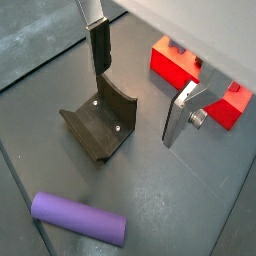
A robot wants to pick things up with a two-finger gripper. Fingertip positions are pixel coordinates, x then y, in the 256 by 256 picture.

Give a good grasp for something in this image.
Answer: [[74, 243], [86, 198]]

